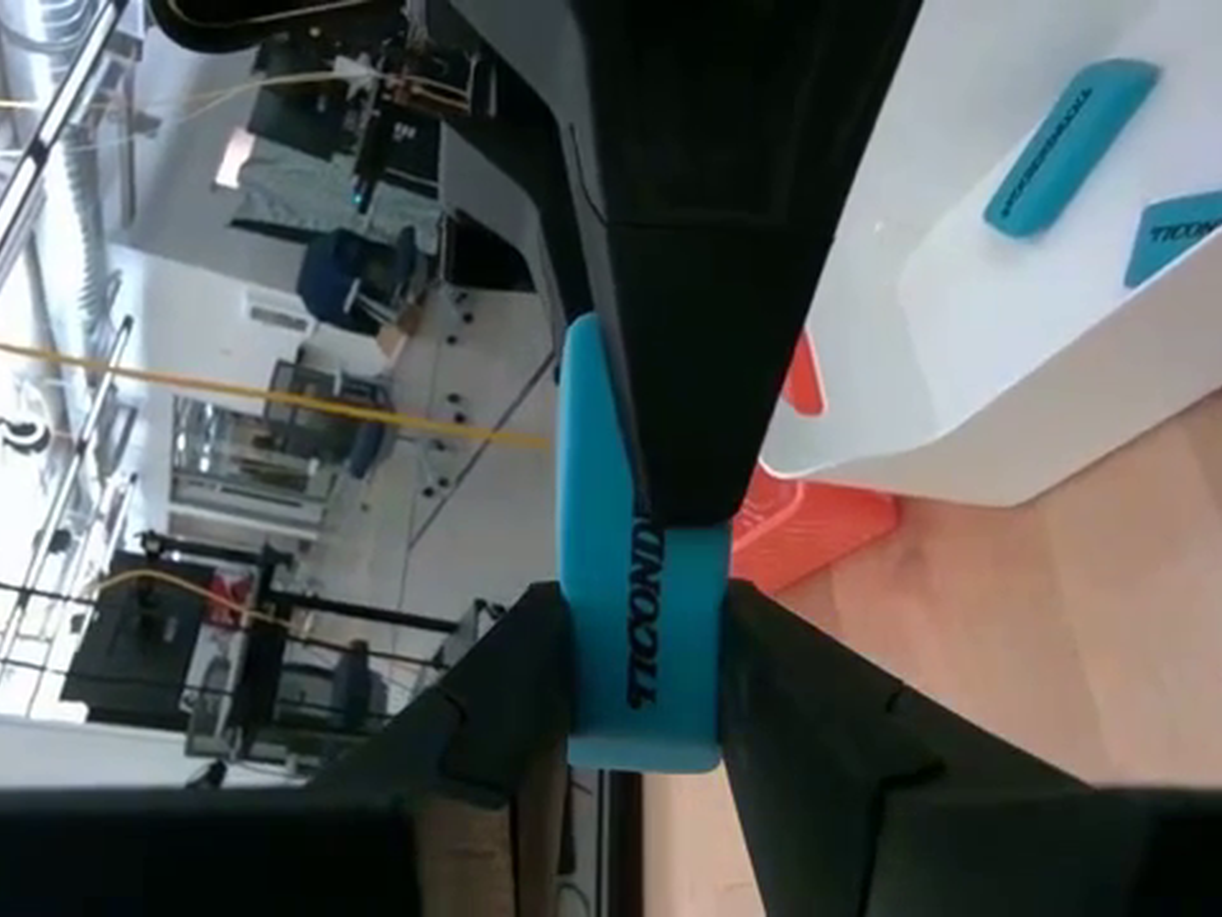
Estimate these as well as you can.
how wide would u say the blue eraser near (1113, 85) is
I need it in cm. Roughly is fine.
About 2 cm, judging by the image.
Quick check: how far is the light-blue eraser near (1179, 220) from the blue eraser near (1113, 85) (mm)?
About 57 mm.
